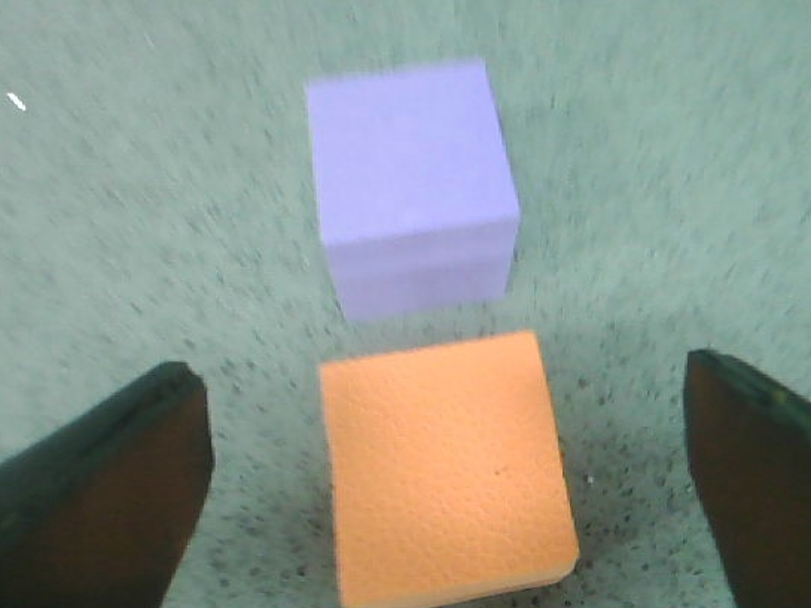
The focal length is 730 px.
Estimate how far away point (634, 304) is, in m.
0.269
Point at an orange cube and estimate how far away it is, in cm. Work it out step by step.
Location: (445, 489)
Edges: (333, 493), (562, 456)
Apparent size = √((562 − 333)² + (493 − 456)²) = 232 px
Actual size ≈ 5.7 cm
Depth = focal length × actual size / apparent size = 730 × 5.7 / 232 = 17.9 cm
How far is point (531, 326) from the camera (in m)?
0.266
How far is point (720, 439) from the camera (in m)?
0.098
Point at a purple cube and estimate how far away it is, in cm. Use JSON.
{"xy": [411, 189], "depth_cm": 22.2}
